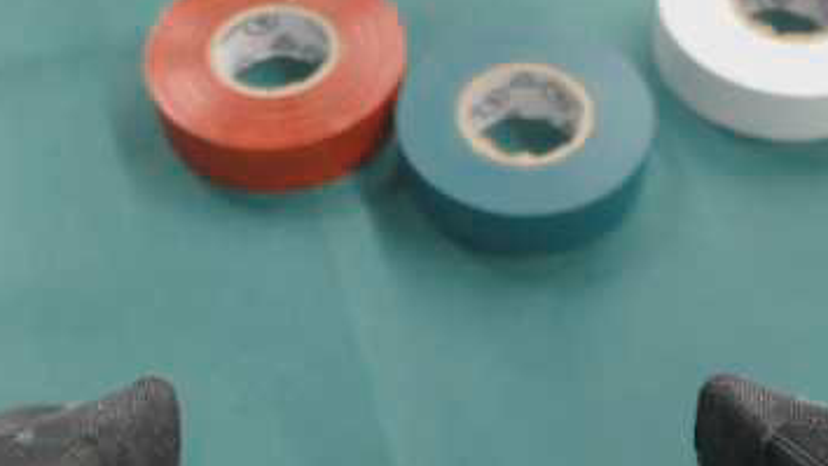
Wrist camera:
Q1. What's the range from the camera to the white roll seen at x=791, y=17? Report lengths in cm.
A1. Approx. 45.4cm.

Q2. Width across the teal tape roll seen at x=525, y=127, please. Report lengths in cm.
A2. Approx. 6.7cm.

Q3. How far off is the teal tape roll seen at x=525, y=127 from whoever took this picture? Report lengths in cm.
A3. Approx. 43.3cm.

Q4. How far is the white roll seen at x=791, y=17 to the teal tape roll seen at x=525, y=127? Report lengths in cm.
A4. Approx. 9.4cm.

